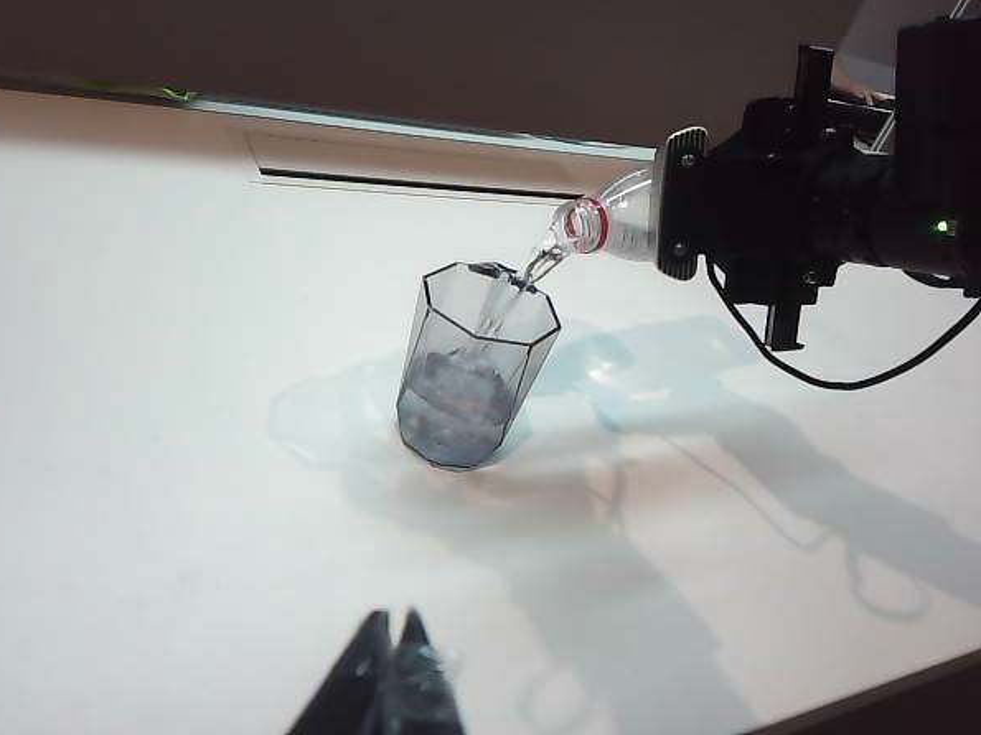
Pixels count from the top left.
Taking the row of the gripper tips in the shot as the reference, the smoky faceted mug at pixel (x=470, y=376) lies above it.
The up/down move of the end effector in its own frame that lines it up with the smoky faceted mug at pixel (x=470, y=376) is 136 millimeters down.
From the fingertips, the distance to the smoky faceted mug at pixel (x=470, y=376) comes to 315 millimeters.
